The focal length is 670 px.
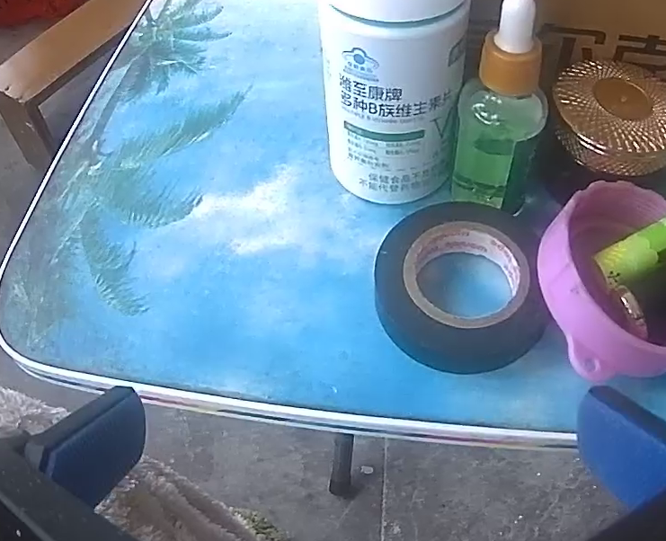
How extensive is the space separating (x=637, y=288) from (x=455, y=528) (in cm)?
54.1

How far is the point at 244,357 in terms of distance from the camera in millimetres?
244

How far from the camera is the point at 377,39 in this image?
208mm

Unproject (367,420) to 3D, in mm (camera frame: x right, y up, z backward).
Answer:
(12, -52, -228)

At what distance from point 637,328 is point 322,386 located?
0.373 feet

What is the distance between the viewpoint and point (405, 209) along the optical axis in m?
0.277

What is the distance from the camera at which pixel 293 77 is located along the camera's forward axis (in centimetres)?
33.1

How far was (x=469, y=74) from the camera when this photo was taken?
0.268m

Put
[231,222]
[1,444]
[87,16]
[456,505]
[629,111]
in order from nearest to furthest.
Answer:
[1,444]
[629,111]
[231,222]
[456,505]
[87,16]

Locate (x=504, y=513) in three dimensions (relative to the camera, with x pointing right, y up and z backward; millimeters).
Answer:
(185, -268, -686)

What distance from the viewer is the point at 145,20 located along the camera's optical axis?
1.210 ft

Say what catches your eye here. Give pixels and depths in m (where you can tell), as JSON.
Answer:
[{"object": "green glass dropper bottle", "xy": [501, 113]}, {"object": "white-capped supplement bottle", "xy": [394, 65], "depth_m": 0.216}, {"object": "blue palm-printed counter", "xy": [211, 288], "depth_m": 0.262}, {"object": "gold woven-pattern round tin", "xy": [620, 116], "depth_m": 0.240}]

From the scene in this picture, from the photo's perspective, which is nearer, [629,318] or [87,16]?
[629,318]

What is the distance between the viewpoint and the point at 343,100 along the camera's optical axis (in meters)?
0.240

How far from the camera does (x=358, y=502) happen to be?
706 millimetres

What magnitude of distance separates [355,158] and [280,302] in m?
0.063

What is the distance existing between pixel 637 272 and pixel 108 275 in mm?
207

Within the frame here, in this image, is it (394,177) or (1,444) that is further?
(394,177)
